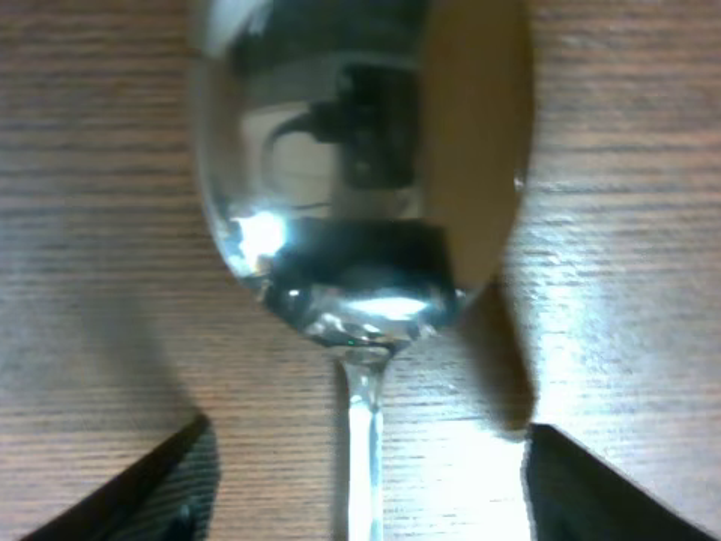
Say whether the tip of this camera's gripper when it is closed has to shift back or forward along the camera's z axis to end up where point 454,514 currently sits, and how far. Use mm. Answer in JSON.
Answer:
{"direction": "forward", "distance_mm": 17}

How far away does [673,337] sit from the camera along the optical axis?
89mm

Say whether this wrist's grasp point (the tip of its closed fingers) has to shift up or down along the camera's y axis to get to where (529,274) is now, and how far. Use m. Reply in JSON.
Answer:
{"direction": "up", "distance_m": 0.034}

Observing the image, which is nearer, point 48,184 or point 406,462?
point 48,184

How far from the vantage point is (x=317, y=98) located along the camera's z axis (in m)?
0.06

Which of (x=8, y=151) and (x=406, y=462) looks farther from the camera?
(x=406, y=462)

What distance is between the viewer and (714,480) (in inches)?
4.35

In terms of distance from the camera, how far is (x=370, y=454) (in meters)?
0.10

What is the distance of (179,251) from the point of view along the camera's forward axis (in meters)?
0.08

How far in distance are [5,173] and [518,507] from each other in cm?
11.9

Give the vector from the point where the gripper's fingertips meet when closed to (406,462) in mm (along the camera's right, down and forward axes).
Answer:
(9, 6, 8)

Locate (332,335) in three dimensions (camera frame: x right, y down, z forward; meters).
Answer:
(-0.004, 0.009, 0.069)

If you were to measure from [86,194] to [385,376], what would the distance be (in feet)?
0.19

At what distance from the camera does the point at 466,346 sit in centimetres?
8.8

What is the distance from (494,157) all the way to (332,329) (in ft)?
0.10

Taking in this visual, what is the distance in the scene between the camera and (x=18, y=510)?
10.5 cm

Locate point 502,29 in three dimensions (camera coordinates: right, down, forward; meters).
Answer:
(0.018, -0.030, 0.061)

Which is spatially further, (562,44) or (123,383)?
(123,383)

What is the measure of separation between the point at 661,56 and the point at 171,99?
67mm

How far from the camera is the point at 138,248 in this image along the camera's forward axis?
76 millimetres

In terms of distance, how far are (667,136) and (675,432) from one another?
0.07 meters

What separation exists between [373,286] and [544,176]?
0.03 metres

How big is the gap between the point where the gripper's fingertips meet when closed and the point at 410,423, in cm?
1.0

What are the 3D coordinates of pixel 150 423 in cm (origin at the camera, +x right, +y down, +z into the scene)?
(-4.0, 2.9, 9.4)

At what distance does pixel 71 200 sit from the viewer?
7.2 centimetres
